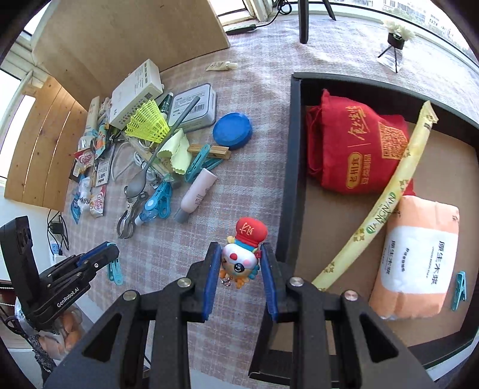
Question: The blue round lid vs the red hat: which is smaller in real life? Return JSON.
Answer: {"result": "red hat"}

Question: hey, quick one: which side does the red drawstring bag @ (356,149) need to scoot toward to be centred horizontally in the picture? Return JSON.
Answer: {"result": "left"}

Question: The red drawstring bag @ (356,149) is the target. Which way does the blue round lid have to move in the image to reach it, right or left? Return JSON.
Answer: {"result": "right"}

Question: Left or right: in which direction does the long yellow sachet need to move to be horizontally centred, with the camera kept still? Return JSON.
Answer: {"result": "left"}

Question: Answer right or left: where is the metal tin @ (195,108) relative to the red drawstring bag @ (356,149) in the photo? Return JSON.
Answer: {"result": "left"}

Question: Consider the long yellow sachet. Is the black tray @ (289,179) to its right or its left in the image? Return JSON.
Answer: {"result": "left"}

